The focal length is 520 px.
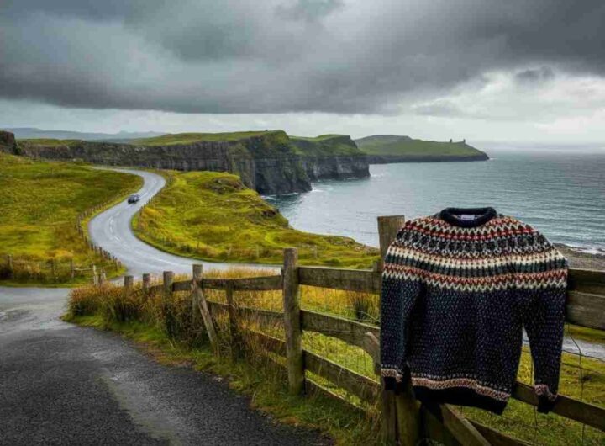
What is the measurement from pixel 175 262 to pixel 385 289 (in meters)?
35.5

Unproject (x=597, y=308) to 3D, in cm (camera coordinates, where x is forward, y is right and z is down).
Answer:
(361, 205, 59)

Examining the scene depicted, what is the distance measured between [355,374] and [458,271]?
2.60 m

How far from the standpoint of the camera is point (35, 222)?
58.3 metres

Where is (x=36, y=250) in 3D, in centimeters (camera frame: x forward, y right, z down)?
(4316, -2208, 227)

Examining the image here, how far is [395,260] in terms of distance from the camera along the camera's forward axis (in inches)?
176

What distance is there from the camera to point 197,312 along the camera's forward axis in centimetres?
1038

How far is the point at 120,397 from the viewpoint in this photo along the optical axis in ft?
27.5

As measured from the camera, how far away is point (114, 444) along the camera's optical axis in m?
6.56

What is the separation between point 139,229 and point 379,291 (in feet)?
164

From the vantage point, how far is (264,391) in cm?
762

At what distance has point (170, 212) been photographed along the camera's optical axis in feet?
216

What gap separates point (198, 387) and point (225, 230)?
160 feet

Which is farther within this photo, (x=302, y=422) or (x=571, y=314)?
(x=302, y=422)

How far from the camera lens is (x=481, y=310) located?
4.03 m

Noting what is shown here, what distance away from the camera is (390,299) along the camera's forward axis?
181 inches

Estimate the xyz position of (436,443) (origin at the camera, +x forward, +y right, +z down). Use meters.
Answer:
(5.14, 1.33, 2.17)

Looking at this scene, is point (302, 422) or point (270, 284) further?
point (270, 284)

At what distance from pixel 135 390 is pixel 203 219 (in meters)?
55.7

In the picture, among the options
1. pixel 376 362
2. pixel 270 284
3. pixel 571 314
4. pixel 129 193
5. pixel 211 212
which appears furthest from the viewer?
pixel 129 193

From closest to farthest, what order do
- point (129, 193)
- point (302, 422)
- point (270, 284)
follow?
point (302, 422) < point (270, 284) < point (129, 193)

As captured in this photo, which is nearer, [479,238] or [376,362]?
[479,238]

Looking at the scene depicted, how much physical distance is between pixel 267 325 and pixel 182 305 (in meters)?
3.37
